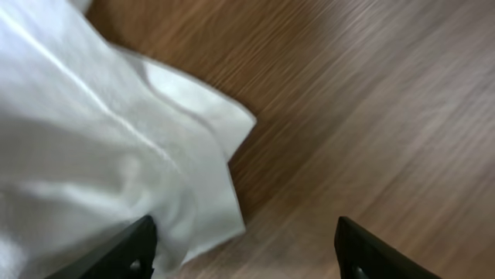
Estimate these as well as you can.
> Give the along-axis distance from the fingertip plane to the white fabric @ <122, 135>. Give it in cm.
~3.1 cm.
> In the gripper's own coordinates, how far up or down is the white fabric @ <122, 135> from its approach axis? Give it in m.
Up by 0.025 m.
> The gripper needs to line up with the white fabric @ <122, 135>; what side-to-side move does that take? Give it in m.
Left by 0.055 m.
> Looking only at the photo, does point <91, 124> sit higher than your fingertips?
Yes.
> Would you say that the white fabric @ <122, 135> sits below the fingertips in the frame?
No.
